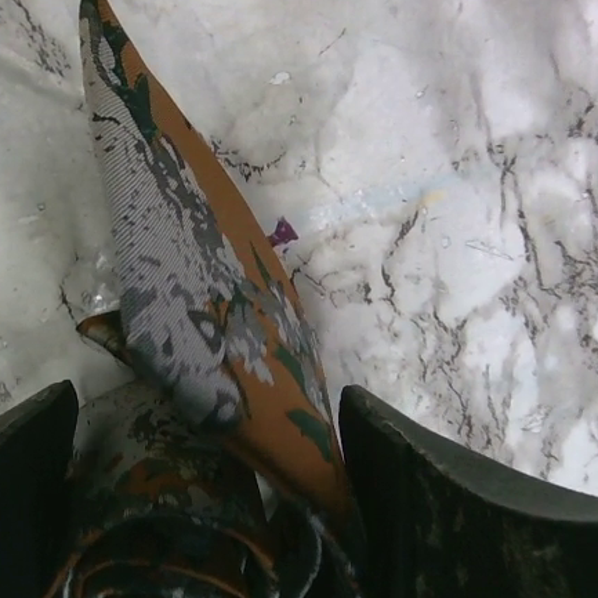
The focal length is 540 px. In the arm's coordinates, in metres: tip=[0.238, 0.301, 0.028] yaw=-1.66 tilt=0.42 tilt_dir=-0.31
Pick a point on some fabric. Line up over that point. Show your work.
Fabric: pixel (177, 564)
Where the gripper would land: (205, 396)
Error right in the image ≈ -0.009 m
Error up in the image ≈ -0.022 m
Image right, in the arm's axes = (cos(yaw), sin(yaw)) = (cos(-1.66), sin(-1.66)) = (-0.089, -0.996)
Image up, in the arm's axes = (-sin(yaw), cos(yaw)) = (0.996, -0.089)
Move = error right × image right + error up × image up = -0.009 × (-0.089, -0.996) + (-0.022) × (0.996, -0.089) = (-0.021, 0.011) m
New position = tip + move = (0.238, 0.301) + (-0.021, 0.011) = (0.217, 0.312) m
Distance to move = √((-0.021)² + 0.011²) = 0.024 m
Lined up already (within 0.02 m)? 0.024 ≥ 0.02, so no
